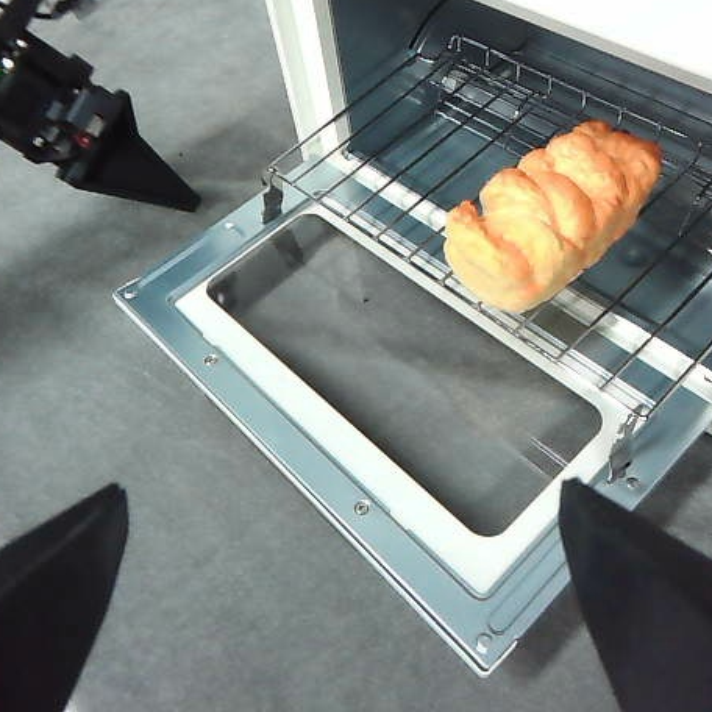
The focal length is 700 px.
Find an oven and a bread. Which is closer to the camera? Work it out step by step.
Oven: pixel (430, 416), depth ≈ 39.1 cm
Bread: pixel (558, 208), depth ≈ 30.6 cm
Comparison: 30.6 < 39.1
Closer to the camera: bread
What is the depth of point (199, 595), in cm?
34.8
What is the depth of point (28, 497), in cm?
39.2
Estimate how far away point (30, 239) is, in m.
0.518
